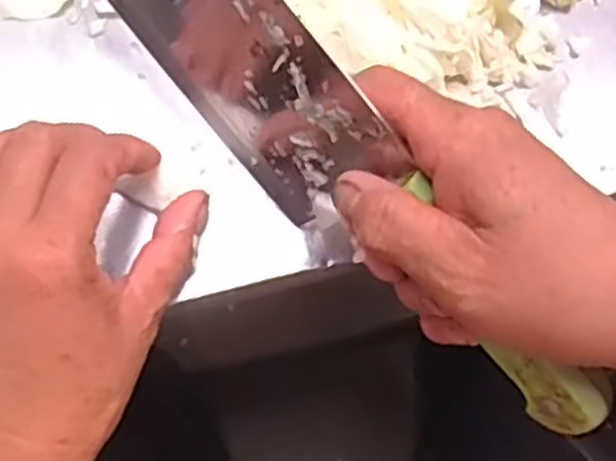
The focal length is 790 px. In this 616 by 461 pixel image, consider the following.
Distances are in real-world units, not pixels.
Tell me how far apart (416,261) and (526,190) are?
0.040 m

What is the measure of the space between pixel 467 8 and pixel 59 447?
24.4 centimetres

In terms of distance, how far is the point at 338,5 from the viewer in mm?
344

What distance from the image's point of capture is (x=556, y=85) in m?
0.365

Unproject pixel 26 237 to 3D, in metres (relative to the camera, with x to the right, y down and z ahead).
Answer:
(-0.093, 0.002, 0.262)

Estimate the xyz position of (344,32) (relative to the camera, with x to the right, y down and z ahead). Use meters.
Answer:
(0.016, -0.087, 0.343)

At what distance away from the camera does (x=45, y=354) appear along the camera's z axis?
0.867 feet

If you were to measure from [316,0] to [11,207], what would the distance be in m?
0.162

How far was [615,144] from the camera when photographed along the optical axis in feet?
1.186

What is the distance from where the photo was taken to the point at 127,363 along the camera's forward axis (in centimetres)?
28.6

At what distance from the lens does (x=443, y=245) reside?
0.805 ft

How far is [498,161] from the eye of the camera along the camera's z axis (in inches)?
9.46

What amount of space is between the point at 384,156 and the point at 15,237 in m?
0.127

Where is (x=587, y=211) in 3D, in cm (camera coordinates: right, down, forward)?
(8.4, -0.6, 24.1)

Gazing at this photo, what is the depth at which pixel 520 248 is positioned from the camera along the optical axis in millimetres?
235

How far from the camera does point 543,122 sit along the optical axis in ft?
1.189

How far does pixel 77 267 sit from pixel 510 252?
13.9 cm
